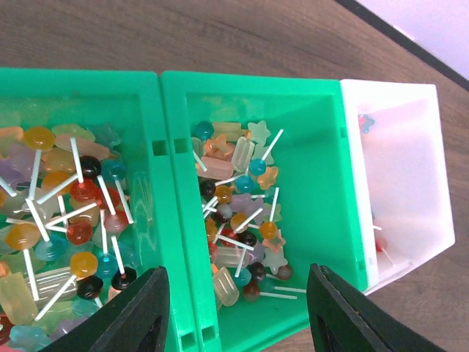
Forward distance along the gripper's axis, fingertips to the green plastic bin at (154, 114)?
[A] 3.9 cm
[B] 5.6 cm
[C] 1.9 cm
[D] 2.7 cm
=> B
tell me up or down in the wrist image to point at the green plastic bin at (154, 114)
[A] up
[B] down
=> A
Determine whether the green plastic bin at (154, 114) is positioned to the right of the gripper in the frame.
[A] Yes
[B] No
=> B
